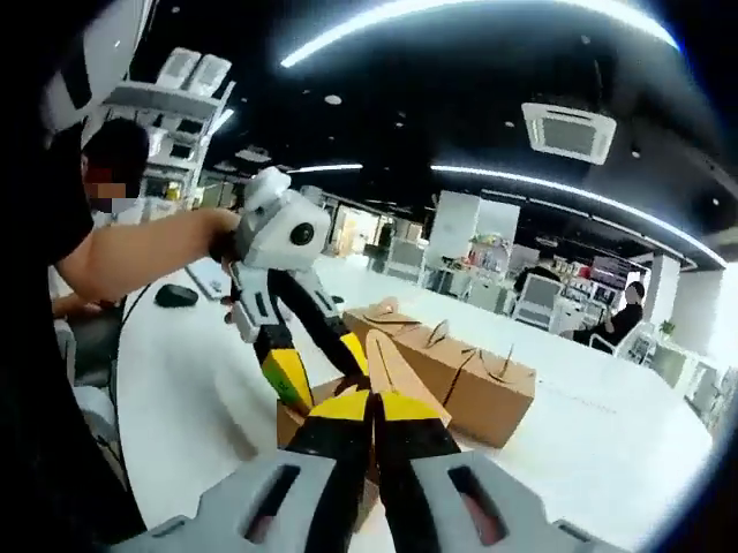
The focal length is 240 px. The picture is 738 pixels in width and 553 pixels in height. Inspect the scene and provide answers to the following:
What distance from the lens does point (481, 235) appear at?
3741mm

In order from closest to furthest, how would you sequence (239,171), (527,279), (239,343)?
(239,343)
(527,279)
(239,171)

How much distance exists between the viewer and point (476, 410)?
233mm

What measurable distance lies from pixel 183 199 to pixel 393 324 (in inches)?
82.96

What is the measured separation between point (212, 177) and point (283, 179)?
594.5cm

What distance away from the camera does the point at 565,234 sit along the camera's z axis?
4120 millimetres

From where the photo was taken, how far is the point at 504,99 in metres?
1.63

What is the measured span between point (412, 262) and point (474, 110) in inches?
76.47

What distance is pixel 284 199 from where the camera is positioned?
180 millimetres

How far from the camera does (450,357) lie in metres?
0.27

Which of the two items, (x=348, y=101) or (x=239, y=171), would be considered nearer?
(x=348, y=101)

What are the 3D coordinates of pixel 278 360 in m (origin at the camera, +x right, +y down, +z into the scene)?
(-0.065, 0.056, 0.152)

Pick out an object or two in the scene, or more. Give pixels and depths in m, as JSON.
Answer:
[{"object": "box", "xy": [287, 430], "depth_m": 0.141}]

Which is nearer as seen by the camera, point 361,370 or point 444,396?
point 361,370

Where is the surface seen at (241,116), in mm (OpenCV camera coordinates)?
(-2260, -2772, 3041)

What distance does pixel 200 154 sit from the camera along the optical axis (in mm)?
1357

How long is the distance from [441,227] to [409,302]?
4.16 m

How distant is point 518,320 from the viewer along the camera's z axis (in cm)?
220.8
